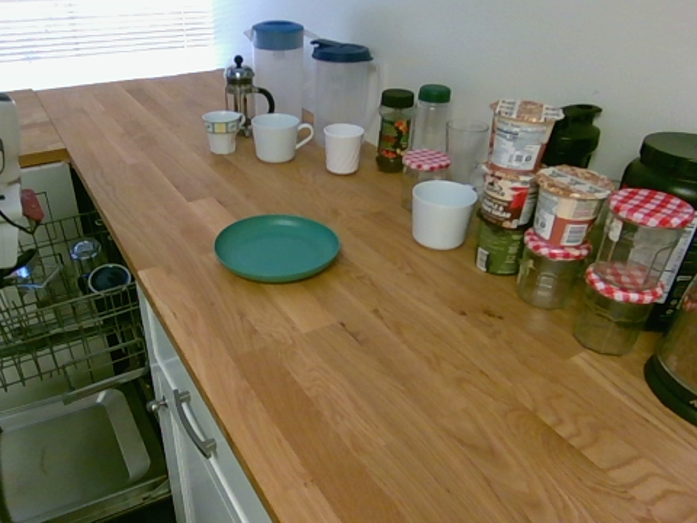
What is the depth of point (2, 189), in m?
0.881
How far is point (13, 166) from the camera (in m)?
0.886
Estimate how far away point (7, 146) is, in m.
0.853
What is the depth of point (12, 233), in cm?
87.7
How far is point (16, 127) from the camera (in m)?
0.861
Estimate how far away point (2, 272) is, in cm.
98.8
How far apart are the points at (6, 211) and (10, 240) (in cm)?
4.6
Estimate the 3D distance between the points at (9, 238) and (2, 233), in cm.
1.4
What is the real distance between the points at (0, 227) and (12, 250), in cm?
4.0
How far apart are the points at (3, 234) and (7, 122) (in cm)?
17.0
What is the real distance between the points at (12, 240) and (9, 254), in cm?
2.5
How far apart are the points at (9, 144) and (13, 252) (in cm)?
16.6
